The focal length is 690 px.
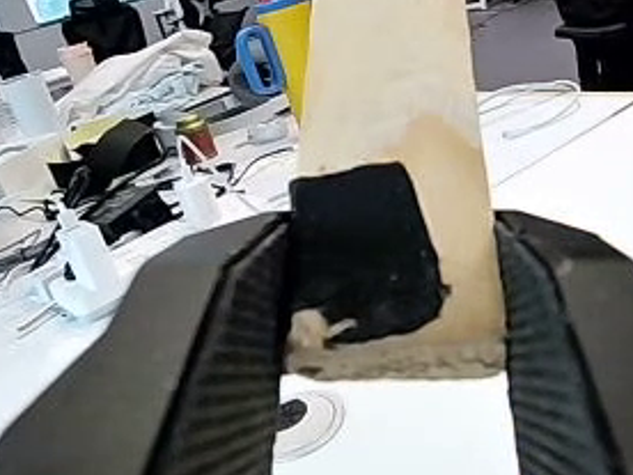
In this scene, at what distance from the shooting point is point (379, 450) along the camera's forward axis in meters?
0.384

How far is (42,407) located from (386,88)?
0.067 meters

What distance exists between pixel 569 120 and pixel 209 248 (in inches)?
29.38

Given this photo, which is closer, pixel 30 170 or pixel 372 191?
pixel 372 191

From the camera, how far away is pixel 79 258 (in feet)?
2.192

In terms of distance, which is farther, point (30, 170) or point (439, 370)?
point (30, 170)

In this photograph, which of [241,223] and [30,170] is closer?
[241,223]

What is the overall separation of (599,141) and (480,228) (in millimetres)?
651

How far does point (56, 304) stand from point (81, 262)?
9.1cm

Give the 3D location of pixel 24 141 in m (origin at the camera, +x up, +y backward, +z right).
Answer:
(0.200, -1.472, -0.592)

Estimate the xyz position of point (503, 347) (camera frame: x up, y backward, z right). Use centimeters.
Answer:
(-1.4, -9.0, 2.5)

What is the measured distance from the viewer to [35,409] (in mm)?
66

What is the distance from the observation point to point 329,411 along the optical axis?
0.426 metres

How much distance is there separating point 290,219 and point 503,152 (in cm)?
67.0

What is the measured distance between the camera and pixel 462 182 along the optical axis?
99mm

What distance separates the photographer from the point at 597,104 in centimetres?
77.5

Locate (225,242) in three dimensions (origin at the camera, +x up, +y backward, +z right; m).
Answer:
(0.000, -0.088, -0.011)

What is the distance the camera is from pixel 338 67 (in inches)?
4.37

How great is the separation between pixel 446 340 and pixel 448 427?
1.011 feet

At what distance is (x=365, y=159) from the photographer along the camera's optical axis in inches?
4.04

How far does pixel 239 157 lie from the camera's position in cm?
107.0
